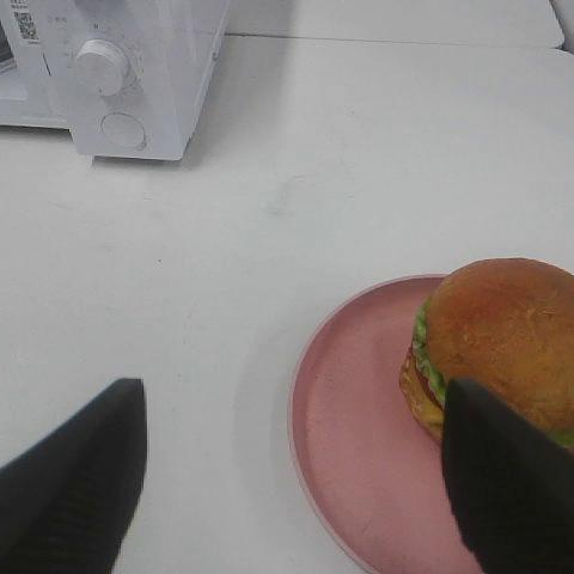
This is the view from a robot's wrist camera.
For the fingers to point right at the pink plate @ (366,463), the wrist-cam view says move down.
From the wrist cam's viewpoint, getting the tool on the round white button @ (101,65) means going up.
Measured along the approach axis, the fingertips are short of the round white button @ (101,65) by 358 mm.
